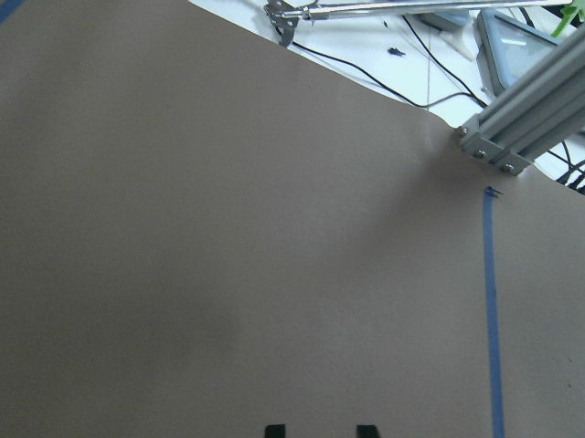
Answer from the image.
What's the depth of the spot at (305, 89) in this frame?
roughly 14.0 in
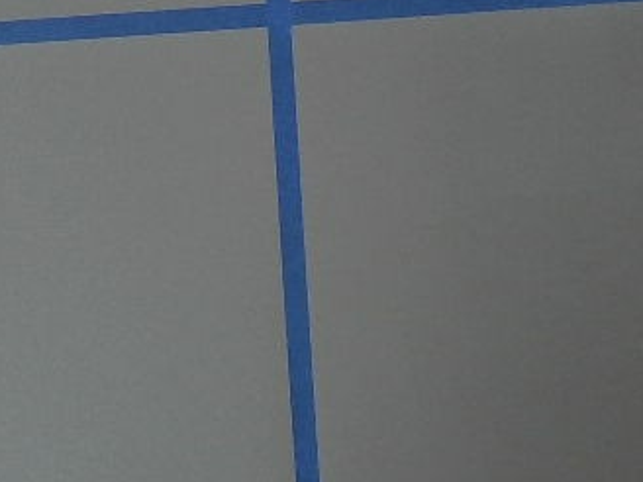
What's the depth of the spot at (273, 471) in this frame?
roughly 15.7 in
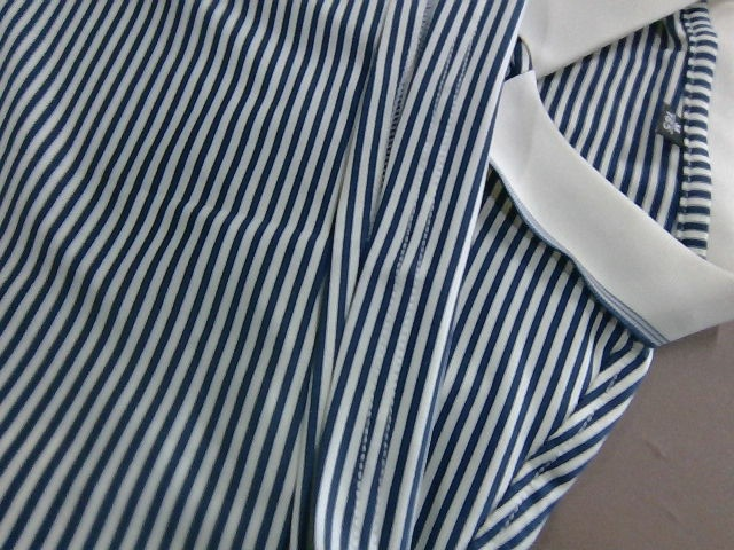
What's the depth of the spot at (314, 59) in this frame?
roughly 8.7 in
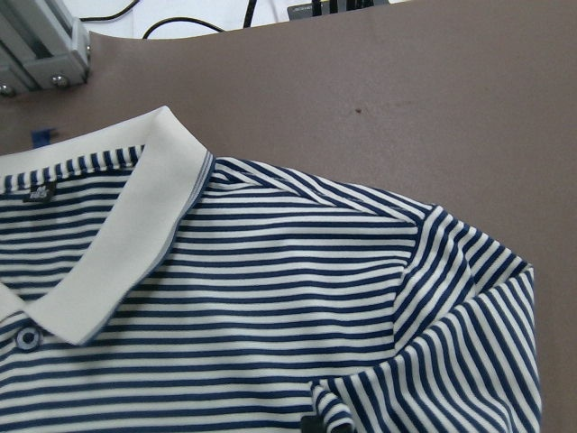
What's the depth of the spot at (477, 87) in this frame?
roughly 9.8 in
